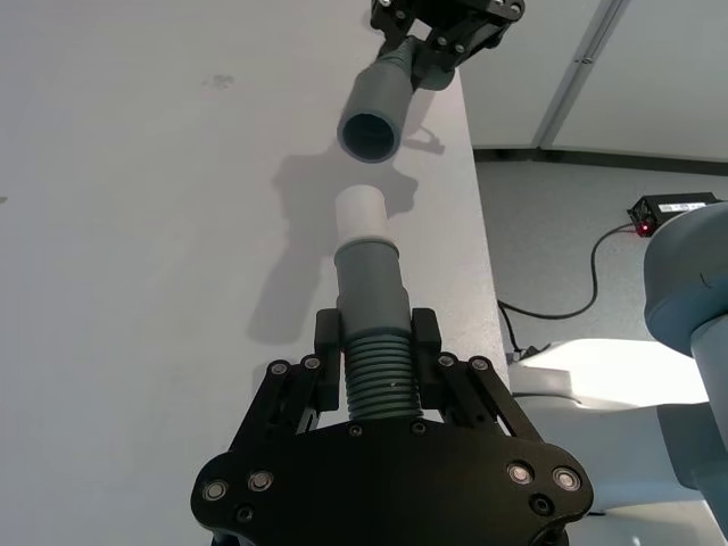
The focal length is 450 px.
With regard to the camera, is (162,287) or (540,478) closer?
(540,478)

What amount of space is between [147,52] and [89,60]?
0.051 m

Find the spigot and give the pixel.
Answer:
(362, 213)

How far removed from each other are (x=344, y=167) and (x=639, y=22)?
1.066 meters

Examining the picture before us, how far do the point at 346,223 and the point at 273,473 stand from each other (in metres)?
0.103

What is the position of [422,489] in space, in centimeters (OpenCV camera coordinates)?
(1.3, 4.5, 9.4)

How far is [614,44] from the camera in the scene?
1088 mm

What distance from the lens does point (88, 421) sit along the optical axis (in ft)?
0.686

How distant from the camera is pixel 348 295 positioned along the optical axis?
165 millimetres

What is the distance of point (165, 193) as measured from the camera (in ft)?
1.010

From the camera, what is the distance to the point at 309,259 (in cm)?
30.1

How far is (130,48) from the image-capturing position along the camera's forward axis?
0.415 m

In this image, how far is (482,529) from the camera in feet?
0.284

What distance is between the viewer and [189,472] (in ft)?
0.679

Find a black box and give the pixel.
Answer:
(670, 211)

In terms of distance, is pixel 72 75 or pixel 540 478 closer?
pixel 540 478

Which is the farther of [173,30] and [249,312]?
[173,30]

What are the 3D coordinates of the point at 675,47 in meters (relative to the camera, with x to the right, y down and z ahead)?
(0.765, -0.559, 1.087)

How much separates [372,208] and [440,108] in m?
0.294
